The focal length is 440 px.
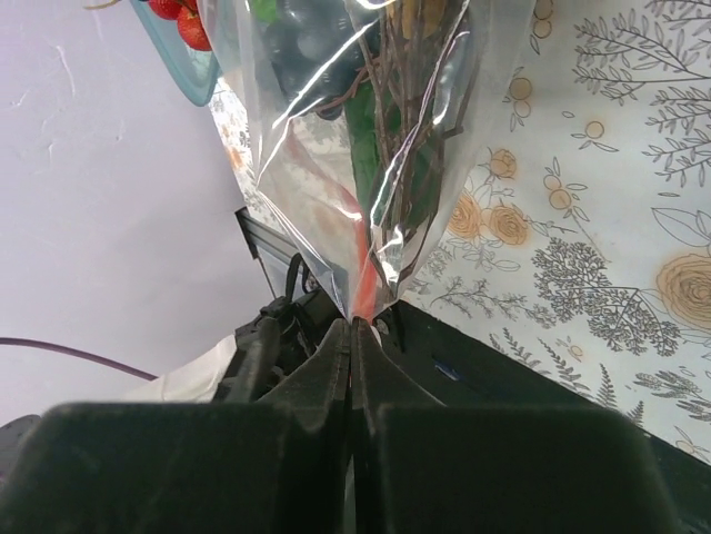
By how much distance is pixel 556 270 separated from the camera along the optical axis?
10.09 inches

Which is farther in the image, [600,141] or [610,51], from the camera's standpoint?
[600,141]

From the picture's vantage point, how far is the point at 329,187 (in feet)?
0.471

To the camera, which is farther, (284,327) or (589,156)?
(284,327)

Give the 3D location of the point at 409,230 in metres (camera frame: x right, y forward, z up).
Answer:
(0.018, 0.144, 0.014)

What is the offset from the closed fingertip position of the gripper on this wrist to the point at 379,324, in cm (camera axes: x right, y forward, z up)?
(2.7, 32.9, -3.8)

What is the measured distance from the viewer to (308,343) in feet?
1.575

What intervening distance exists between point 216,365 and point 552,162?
1.175ft

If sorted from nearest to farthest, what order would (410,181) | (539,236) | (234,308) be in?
(410,181) → (539,236) → (234,308)

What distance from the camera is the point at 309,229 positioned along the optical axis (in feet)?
0.495

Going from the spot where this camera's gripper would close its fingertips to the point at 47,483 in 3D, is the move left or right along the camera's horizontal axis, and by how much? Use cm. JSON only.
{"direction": "left", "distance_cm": 2.1}

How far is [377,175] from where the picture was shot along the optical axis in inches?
5.37

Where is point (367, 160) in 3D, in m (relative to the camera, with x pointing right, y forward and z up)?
(0.004, 0.136, 0.035)

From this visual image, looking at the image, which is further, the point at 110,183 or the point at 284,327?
the point at 110,183

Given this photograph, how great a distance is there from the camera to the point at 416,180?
0.140 meters

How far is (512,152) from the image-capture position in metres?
0.242

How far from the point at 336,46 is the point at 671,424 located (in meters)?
0.263

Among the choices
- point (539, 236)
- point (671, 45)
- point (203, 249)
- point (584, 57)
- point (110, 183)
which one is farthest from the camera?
point (203, 249)

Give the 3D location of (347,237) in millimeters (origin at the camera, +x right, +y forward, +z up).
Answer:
(-3, 145, 11)

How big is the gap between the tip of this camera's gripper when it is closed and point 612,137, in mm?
148

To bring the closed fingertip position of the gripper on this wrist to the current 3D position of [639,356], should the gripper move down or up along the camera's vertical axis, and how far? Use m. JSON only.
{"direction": "down", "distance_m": 0.027}

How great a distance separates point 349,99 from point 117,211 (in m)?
0.615

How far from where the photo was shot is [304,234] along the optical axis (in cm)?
15.2

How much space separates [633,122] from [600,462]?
0.198 metres

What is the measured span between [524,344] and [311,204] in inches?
8.80

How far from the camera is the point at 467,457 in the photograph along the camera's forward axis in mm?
32
